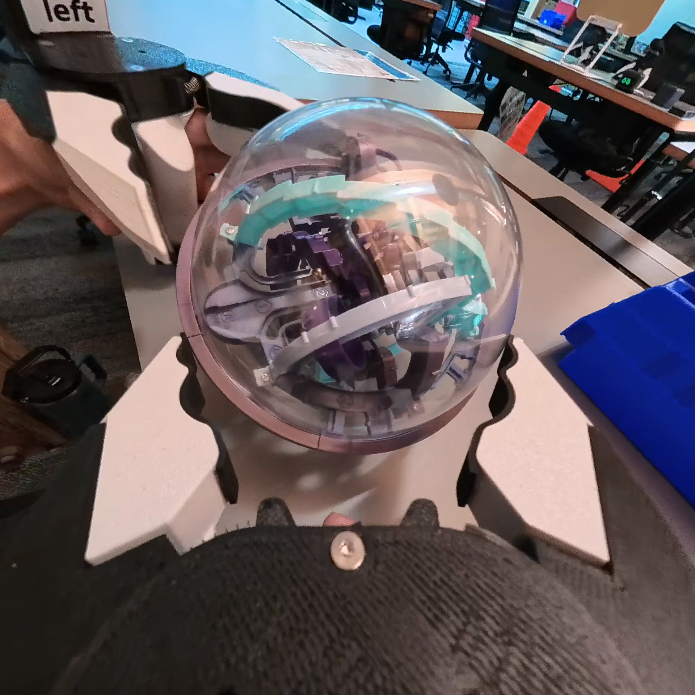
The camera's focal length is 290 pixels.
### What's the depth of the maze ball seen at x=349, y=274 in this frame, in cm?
10 cm

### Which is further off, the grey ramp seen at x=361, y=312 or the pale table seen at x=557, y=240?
the pale table

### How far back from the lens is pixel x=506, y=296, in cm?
11 cm

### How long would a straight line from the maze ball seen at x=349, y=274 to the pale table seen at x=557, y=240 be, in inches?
18 in

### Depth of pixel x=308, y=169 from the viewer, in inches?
4 in

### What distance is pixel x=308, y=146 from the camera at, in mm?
107 mm

